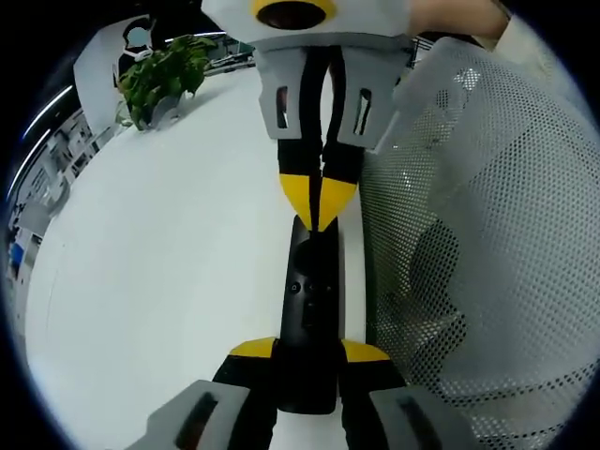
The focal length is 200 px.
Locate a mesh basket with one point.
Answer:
(478, 234)

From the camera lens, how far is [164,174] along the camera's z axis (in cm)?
23.6

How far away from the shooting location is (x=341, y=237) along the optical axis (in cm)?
17.1

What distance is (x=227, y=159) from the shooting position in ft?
0.793

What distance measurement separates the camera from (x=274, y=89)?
3.58 inches

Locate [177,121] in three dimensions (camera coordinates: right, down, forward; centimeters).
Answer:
(-37.1, -33.8, 38.3)

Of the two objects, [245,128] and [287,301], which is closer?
[287,301]

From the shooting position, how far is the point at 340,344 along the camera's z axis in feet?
0.342

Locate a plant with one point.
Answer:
(161, 77)

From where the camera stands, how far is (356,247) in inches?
6.50

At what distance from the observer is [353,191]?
0.390 ft

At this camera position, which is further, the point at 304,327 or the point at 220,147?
the point at 220,147

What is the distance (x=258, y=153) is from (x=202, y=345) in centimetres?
23.7

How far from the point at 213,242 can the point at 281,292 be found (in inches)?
3.24

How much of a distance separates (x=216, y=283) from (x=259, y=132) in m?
0.253

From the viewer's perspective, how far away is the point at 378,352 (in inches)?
3.31

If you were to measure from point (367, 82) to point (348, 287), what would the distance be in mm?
138

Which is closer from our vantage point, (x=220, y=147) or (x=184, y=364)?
(x=184, y=364)

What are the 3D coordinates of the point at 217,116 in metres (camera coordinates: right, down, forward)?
(-0.214, -0.288, 0.351)

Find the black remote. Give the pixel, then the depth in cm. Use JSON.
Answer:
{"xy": [310, 309], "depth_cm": 12.7}
